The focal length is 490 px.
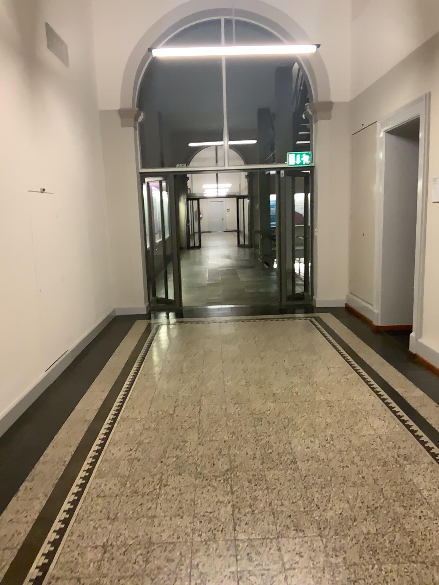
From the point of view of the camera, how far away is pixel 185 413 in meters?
3.65

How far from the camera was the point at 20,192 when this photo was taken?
12.8ft

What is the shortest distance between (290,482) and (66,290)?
10.5ft

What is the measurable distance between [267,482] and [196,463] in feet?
1.51

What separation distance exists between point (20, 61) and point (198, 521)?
3.80 metres

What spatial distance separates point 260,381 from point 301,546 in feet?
6.93

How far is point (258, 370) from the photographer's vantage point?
4574 mm

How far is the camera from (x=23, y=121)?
4016mm

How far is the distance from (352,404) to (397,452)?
2.44 ft

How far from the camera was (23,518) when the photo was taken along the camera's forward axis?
8.06 feet

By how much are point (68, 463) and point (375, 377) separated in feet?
8.70

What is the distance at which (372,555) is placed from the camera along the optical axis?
6.97 feet

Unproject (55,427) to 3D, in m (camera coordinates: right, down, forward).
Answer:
(-1.17, 1.01, 3.47)

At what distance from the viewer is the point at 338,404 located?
3.73 meters

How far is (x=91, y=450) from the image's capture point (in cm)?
313

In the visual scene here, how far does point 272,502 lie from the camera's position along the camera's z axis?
252cm

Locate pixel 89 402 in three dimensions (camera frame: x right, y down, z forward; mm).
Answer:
(-1039, 933, 3910)

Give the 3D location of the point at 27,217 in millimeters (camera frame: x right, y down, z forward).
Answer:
(-1581, -571, 4027)
